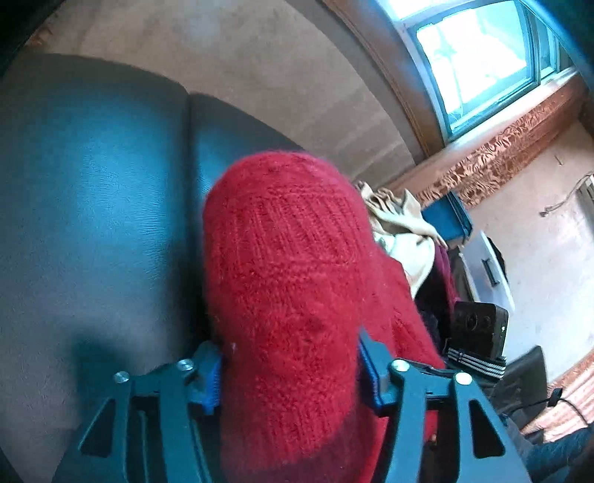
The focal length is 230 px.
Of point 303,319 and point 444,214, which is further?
point 444,214

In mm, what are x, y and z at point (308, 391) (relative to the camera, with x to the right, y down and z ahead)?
(6, 49, 74)

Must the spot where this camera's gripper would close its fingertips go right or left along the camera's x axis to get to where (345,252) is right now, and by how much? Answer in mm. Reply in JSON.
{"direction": "right", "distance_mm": 23}

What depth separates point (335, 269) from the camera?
0.309 ft

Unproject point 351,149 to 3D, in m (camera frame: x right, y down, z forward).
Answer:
(0.210, -0.384, 0.747)

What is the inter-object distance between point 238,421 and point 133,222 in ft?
0.476

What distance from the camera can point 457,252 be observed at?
33.03 inches

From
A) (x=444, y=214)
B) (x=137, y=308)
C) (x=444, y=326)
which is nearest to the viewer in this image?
(x=137, y=308)

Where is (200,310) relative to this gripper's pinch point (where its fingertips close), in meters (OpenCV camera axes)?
(-0.065, 0.003, 0.018)

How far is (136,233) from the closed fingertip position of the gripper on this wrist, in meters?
0.123

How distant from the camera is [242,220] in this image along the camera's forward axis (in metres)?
0.099

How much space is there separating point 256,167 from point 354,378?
0.107 meters

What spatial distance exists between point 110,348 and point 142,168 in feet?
0.484

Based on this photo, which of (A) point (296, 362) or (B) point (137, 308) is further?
(B) point (137, 308)

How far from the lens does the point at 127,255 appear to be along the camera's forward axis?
124 millimetres

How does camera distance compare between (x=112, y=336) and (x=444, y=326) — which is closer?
(x=112, y=336)

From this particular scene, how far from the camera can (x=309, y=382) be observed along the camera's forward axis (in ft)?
0.246

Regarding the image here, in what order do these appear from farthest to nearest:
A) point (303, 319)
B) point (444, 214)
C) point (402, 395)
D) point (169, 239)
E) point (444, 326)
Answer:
point (444, 214) > point (444, 326) > point (169, 239) > point (303, 319) > point (402, 395)

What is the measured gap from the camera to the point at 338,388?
77 mm

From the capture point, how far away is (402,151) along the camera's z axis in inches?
31.82

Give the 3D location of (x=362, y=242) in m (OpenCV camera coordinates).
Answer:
(0.033, -0.007, 0.107)

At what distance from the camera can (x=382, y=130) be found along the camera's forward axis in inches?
27.26

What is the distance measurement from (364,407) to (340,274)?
0.196 feet

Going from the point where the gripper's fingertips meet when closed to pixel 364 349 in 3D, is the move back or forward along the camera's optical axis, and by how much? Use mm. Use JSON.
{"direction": "back", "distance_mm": 38}

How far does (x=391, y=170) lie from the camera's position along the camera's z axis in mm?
894

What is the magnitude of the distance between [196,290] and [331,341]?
11.0 cm

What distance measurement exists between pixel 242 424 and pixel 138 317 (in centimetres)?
9.0
